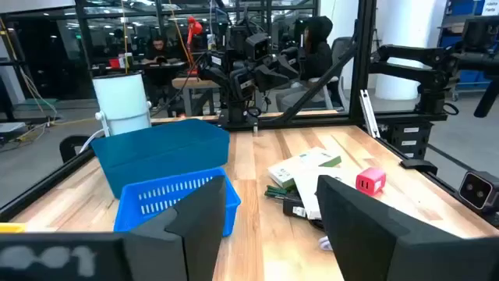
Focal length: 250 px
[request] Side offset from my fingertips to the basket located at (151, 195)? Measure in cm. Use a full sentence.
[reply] Laterally, the basket located at (151, 195) lies away from the gripper tips by 16.6 cm left.
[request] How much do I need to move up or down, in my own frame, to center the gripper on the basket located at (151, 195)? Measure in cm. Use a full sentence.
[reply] From the hand camera's perspective, the basket located at (151, 195) is offset from the gripper centerline by 15.5 cm down.
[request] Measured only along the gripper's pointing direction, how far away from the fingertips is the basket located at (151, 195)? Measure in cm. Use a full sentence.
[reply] Ignoring sideways offset, the basket located at (151, 195) is ahead of the fingertips along the approach axis by 24.4 cm.
